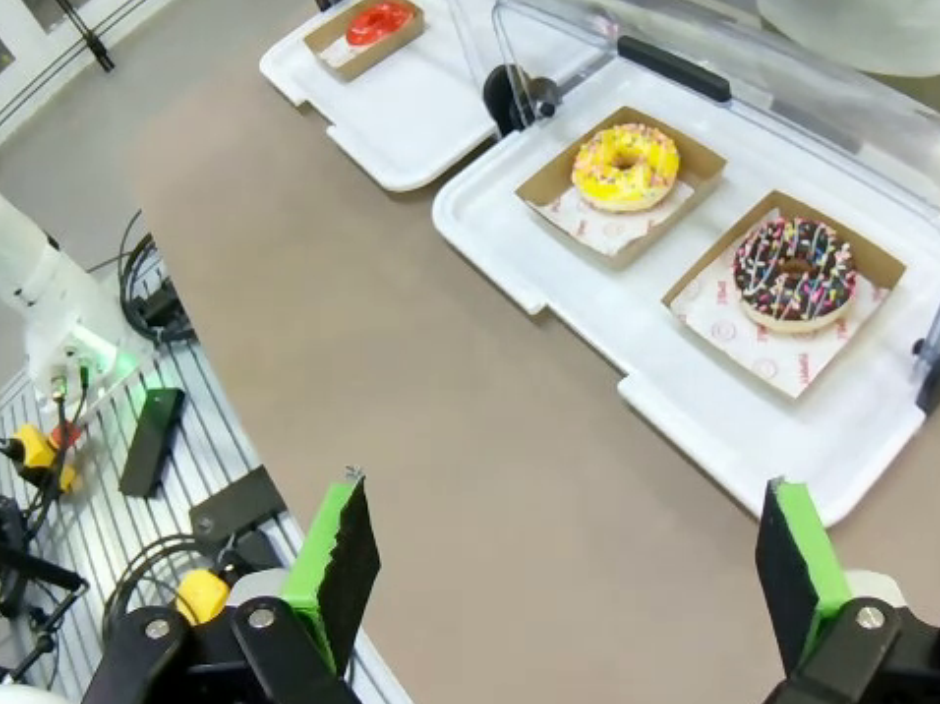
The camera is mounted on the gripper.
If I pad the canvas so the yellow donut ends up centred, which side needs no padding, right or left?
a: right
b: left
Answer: b
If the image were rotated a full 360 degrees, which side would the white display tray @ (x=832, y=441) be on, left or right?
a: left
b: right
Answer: b
